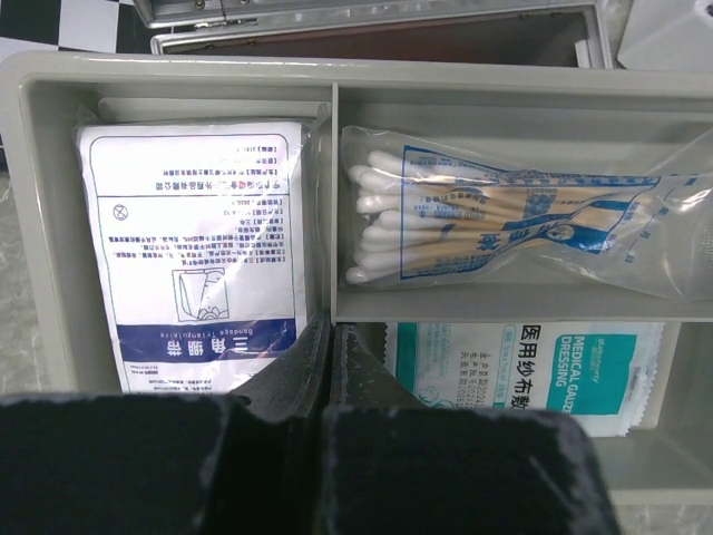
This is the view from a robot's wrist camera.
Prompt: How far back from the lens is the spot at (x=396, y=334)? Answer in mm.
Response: roughly 159 mm

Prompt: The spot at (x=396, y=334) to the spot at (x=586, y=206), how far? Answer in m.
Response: roughly 0.078 m

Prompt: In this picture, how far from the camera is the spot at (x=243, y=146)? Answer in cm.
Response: roughly 12.2 cm

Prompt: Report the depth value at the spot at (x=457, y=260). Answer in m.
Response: roughly 0.149 m

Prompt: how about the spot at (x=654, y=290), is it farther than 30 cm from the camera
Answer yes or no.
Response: no

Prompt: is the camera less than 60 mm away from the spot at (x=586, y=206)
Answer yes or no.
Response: no

